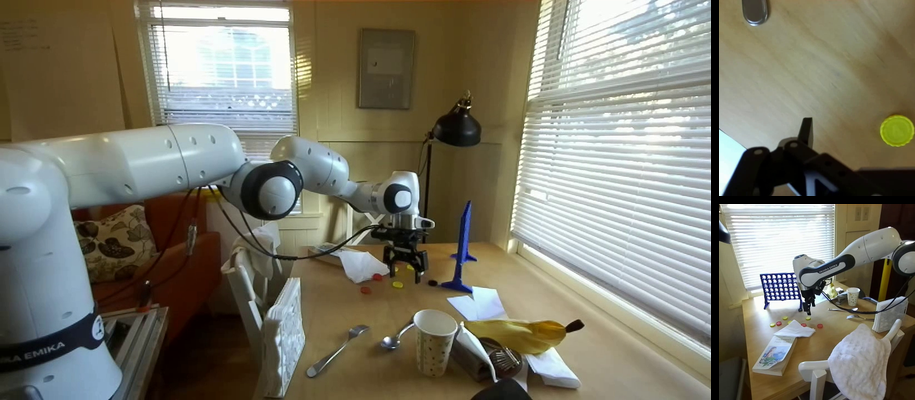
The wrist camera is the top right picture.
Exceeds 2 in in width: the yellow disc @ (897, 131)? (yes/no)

no

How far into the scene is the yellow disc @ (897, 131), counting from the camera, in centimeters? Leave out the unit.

19.4

